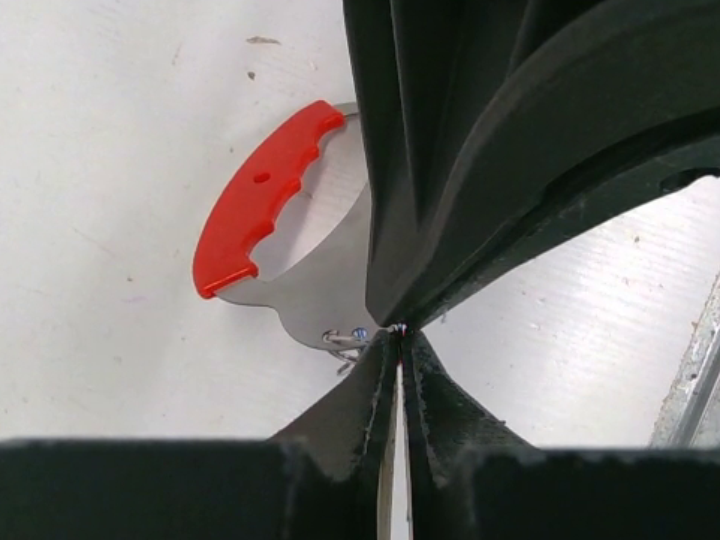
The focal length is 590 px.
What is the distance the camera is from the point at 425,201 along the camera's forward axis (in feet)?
0.38

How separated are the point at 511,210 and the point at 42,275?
0.26 m

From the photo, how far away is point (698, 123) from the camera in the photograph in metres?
0.07

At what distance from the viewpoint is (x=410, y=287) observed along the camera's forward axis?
12.1 cm

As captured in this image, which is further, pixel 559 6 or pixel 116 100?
pixel 116 100

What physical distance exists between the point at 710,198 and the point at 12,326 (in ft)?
1.08

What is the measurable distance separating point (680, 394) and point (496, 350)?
88 mm

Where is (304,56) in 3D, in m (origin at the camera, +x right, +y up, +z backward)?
(-0.025, 0.098, -0.270)

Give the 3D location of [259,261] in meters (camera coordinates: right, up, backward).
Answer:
(-0.046, 0.004, -0.275)

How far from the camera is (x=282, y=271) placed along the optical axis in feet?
0.90

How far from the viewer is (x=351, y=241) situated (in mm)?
264

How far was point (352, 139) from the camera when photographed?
0.882 feet

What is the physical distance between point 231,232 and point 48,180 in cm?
11.1

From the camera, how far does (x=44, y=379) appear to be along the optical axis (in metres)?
0.29

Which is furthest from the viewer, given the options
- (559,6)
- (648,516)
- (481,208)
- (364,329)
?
(364,329)

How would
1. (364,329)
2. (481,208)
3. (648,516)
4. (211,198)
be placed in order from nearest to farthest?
(648,516) → (481,208) → (364,329) → (211,198)

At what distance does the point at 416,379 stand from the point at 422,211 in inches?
1.29

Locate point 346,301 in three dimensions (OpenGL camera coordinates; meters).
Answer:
(-0.006, -0.014, -0.257)

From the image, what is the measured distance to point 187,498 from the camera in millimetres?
33

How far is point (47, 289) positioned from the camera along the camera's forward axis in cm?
28.8

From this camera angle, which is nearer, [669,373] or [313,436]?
[313,436]

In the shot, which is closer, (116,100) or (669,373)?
(669,373)

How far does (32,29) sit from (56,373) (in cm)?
16.2
